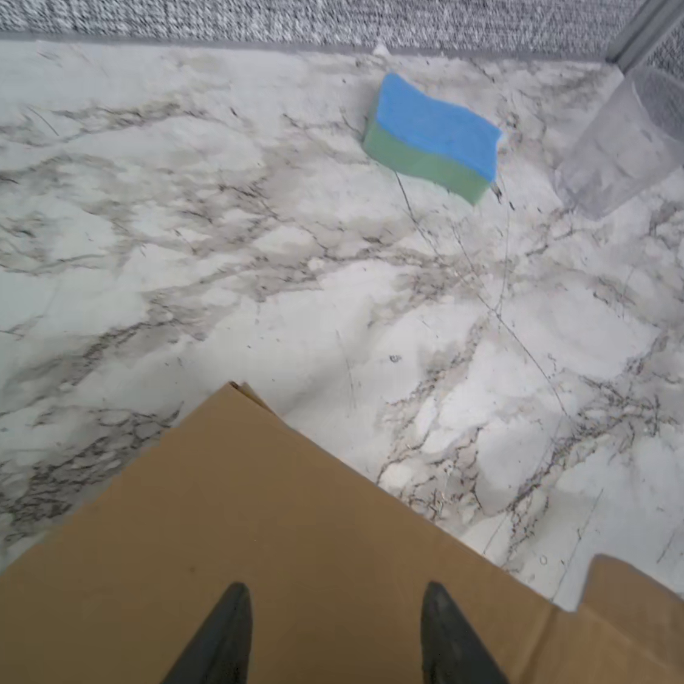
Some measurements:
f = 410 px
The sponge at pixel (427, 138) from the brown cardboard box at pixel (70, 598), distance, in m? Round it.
0.35 m

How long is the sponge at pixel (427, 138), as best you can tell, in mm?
109 mm

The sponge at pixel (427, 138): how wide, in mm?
62 mm

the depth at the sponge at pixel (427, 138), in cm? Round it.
32 cm

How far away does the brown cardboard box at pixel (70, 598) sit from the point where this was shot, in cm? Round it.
15 cm

